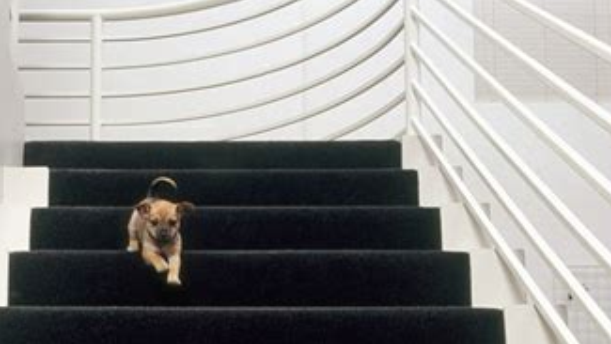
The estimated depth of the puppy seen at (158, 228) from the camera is eleven feet.
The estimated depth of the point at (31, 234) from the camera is twelve feet.
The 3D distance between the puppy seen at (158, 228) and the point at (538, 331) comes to three feet.
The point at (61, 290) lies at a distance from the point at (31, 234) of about one foot.
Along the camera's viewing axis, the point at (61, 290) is eleven feet out.
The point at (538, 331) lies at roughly ten feet from the camera.
